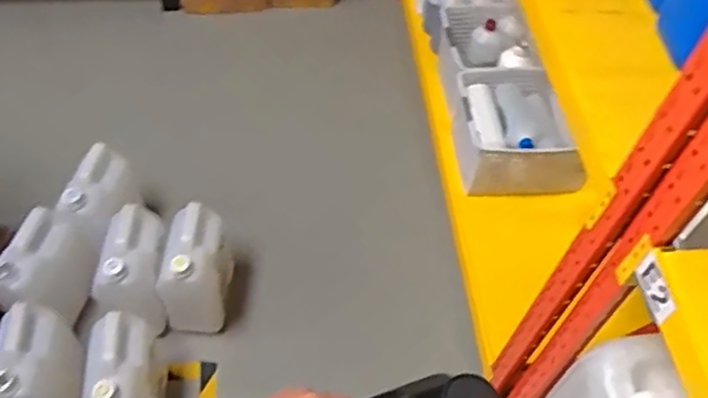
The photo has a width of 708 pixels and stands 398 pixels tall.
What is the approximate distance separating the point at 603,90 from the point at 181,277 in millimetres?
902

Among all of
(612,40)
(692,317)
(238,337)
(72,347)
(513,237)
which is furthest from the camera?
(513,237)

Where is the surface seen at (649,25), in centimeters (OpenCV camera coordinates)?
(47.6, -27.9, 106.9)

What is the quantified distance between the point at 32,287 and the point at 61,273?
0.245 feet

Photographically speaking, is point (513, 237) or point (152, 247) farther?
point (513, 237)

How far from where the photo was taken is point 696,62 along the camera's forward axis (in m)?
0.706

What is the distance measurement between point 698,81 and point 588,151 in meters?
0.233

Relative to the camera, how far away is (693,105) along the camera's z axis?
72.0 centimetres

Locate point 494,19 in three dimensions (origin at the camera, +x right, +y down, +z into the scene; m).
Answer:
(0.386, -0.493, 1.824)

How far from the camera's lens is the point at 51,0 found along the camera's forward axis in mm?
2296

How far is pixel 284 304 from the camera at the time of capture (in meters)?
1.615

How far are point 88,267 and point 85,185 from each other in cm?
18.7

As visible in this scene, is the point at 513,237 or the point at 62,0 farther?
the point at 62,0

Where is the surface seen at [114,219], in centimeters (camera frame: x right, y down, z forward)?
(-53.3, 4.6, 147.9)

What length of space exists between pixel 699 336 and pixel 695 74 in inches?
11.90

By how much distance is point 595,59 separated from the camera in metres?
1.038

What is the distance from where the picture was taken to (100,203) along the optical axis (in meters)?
1.516

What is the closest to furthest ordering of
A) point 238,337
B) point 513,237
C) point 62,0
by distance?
point 238,337 < point 513,237 < point 62,0

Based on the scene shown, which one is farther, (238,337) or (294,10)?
(294,10)

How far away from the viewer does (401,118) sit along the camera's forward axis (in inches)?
101.20

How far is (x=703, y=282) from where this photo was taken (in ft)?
2.678

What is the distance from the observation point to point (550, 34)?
1095 millimetres

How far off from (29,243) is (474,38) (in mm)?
1227
